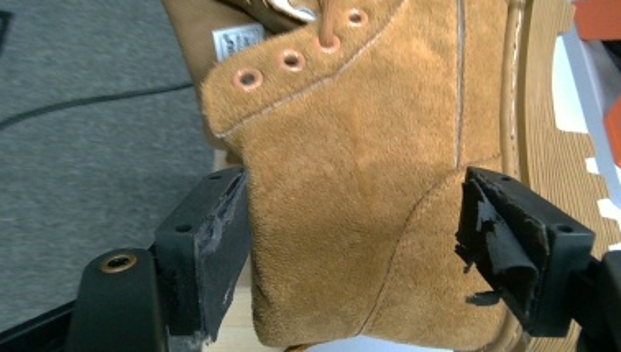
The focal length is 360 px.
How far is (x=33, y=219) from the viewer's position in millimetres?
715

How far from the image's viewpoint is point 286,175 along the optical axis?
0.361 ft

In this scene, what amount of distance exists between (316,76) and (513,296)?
0.280 ft

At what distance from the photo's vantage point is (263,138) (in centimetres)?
11.3

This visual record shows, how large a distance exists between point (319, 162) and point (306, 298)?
43 millimetres

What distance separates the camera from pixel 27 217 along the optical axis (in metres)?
0.713

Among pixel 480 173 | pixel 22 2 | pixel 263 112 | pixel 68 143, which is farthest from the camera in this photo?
pixel 22 2

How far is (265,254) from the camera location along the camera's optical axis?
10.9 cm

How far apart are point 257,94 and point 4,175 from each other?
84.5 centimetres

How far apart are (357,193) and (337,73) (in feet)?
0.136

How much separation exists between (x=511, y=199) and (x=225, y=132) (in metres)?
0.082

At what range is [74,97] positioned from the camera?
797 mm

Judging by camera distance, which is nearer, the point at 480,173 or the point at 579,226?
the point at 579,226

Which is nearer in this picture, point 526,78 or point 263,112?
point 263,112

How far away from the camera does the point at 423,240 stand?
0.119 meters

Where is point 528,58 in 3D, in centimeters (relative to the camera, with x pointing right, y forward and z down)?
(8.8, 13.9, -4.7)

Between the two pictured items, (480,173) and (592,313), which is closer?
(592,313)

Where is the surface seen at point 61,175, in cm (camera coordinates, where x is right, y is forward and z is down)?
(-50.9, 74.8, -0.2)

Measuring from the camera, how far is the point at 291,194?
0.358 feet

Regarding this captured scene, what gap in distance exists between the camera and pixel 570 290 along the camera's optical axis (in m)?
0.065

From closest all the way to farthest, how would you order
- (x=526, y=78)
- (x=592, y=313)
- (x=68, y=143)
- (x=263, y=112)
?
1. (x=592, y=313)
2. (x=263, y=112)
3. (x=526, y=78)
4. (x=68, y=143)

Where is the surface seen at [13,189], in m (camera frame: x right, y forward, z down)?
(-0.582, 0.721, 0.027)

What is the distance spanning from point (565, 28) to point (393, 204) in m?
0.119
